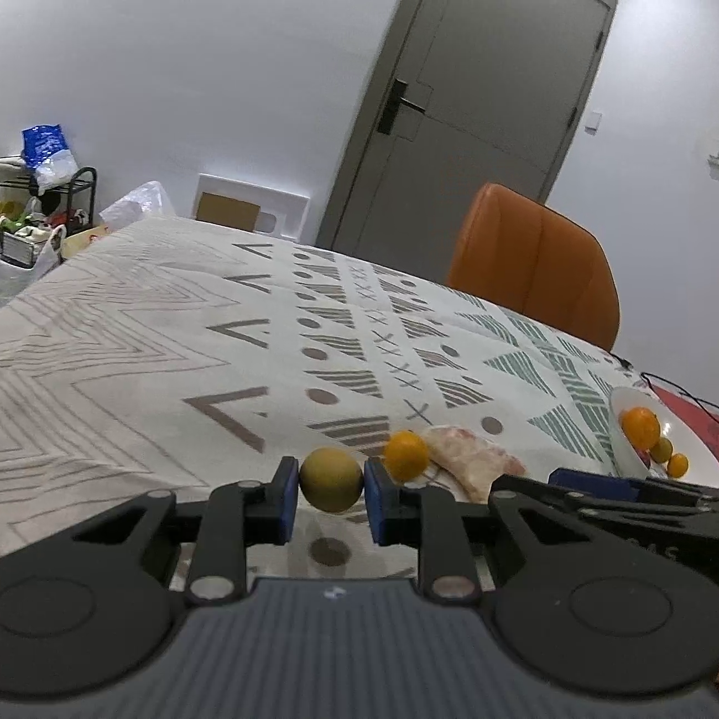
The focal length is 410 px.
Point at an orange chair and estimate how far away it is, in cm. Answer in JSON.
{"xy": [531, 266], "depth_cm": 76.1}
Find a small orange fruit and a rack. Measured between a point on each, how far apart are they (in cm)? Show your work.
Small orange fruit: pixel (407, 447), depth ~ 21.0 cm
Rack: pixel (88, 192), depth ~ 140.4 cm
Difference across the image ~ 134.2 cm
Depth difference = 140.4 - 21.0 = 119.4 cm
Distance = sqrt(difference across the image**2 + depth difference**2) = sqrt(134.2**2 + 119.4**2) = 179.6 cm
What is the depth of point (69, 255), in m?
1.293
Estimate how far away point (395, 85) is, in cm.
128.9
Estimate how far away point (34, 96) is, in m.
1.130
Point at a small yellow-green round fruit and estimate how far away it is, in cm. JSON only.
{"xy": [331, 479], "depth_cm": 13.1}
